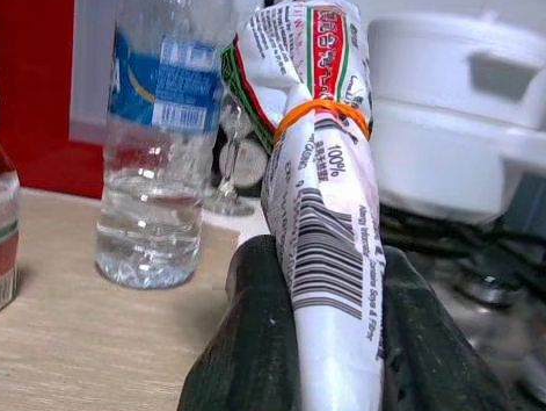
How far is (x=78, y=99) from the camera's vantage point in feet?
1.281

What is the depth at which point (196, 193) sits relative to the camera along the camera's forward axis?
261mm

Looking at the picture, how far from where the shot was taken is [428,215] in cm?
41.6

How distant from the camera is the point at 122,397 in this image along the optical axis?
176 mm

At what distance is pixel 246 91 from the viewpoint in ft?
0.408

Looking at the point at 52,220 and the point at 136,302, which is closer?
the point at 136,302

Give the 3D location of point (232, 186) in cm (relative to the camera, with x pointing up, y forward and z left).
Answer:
(2.0, 48.8, 4.2)

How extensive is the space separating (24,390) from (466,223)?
0.368 metres

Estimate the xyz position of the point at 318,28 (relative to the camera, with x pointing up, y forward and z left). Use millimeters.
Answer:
(46, 123, -12)

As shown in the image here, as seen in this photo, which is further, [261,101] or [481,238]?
[481,238]

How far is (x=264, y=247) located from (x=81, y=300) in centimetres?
19.1

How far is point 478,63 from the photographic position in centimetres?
38.4

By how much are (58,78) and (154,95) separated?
0.654 ft

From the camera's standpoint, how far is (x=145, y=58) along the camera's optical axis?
0.743 ft

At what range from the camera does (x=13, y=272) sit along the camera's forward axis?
0.221 m

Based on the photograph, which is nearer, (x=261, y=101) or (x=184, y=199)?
(x=261, y=101)

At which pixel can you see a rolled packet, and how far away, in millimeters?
[321, 187], 75 millimeters

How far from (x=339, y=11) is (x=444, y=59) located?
0.299m
